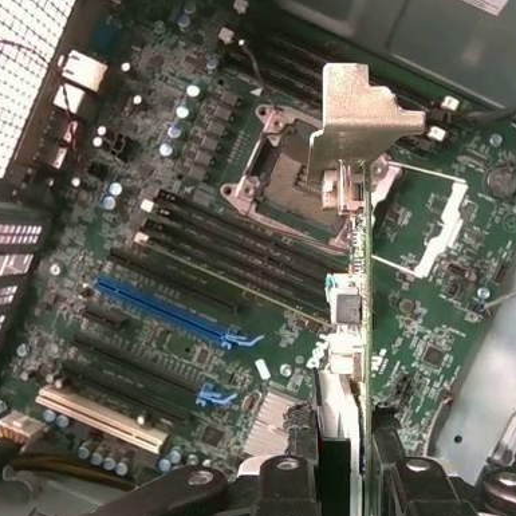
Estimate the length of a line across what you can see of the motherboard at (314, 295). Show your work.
True size ≈ 29.3 cm
Edges: (59, 177), (465, 365)
Size in the image = √((465 − 59)² + (365 − 177)²) = 447 px
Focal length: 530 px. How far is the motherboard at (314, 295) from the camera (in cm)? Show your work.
Distance from the camera = focal length × true size ÷ size in the image = 530 × 29.3 ÷ 447 = 34.7 cm
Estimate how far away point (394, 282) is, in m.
0.350
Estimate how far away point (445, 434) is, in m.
0.373
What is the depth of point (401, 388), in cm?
35.0
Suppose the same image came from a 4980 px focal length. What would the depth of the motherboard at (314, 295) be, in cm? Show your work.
Distance from the camera = focal length × true size ÷ size in the image = 4980 × 29.3 ÷ 447 = 326.4 cm
